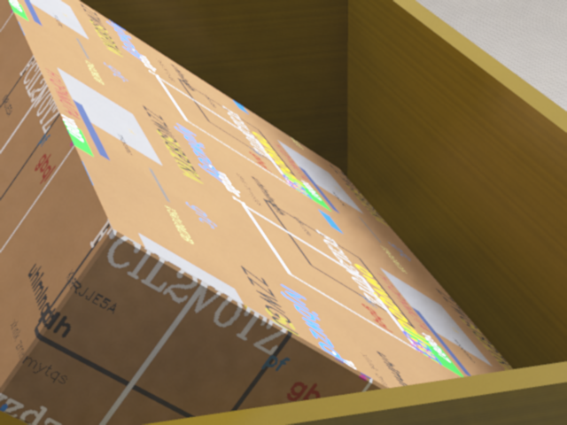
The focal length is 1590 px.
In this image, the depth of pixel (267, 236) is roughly 46.5 centimeters.
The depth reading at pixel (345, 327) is 42.4 centimeters.
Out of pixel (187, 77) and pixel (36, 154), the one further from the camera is pixel (187, 77).
